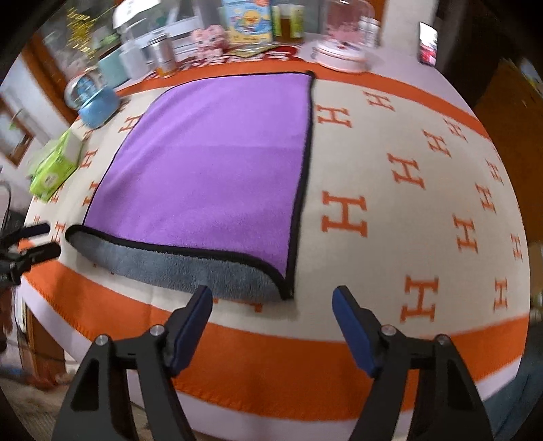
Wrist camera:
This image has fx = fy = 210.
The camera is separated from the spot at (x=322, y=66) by 11.8 inches.
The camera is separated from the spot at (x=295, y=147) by 8.6 inches.
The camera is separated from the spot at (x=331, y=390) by 5.4 inches.
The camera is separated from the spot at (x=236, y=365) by 5.9 inches.
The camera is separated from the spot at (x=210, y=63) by 13.1 inches.
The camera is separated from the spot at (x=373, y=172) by 8.2 inches.
